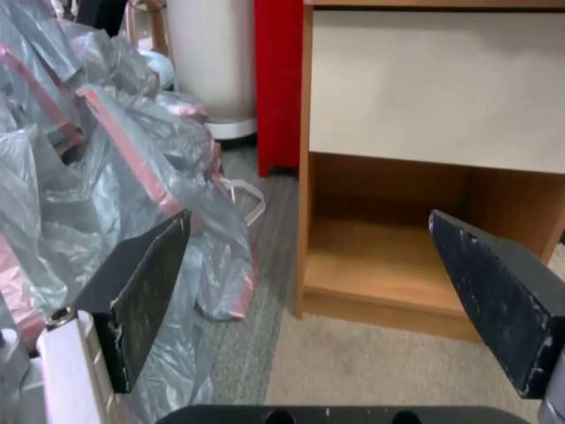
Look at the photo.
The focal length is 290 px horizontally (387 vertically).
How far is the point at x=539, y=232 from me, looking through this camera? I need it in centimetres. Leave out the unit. 44.3
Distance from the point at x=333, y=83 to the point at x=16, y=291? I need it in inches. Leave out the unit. 16.9
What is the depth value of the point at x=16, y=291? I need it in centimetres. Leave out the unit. 33.3
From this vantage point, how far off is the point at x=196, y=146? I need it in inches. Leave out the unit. 29.0
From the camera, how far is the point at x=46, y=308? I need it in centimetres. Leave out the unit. 34.4
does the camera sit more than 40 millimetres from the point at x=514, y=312 yes
